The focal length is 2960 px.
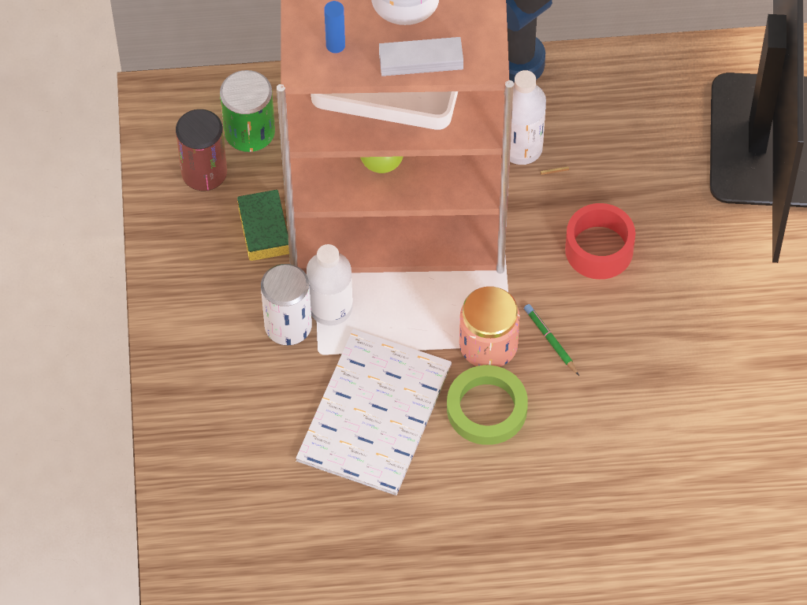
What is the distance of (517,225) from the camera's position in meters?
4.206

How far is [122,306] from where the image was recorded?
5040 millimetres

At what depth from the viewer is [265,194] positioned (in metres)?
4.195

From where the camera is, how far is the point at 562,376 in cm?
408.9

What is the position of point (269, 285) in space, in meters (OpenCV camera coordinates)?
(-0.182, -0.023, 4.021)

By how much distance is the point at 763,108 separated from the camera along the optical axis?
414.8 cm

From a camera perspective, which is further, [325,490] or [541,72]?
[541,72]

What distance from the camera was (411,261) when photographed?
416.0 centimetres

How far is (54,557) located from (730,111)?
4.457 feet

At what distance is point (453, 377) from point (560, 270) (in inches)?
9.00

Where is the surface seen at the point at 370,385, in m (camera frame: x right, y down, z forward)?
(-0.046, 0.115, 4.071)

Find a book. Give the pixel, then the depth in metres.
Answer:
(373, 412), 4.051 metres

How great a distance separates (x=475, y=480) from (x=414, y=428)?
0.112m

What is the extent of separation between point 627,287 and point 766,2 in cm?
70.5

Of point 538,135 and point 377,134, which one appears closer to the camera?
point 377,134

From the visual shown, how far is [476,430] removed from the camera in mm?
4022

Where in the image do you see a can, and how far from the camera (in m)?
[247, 110], 4.173 m

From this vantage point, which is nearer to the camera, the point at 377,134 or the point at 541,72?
the point at 377,134

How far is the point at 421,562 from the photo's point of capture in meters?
3.953
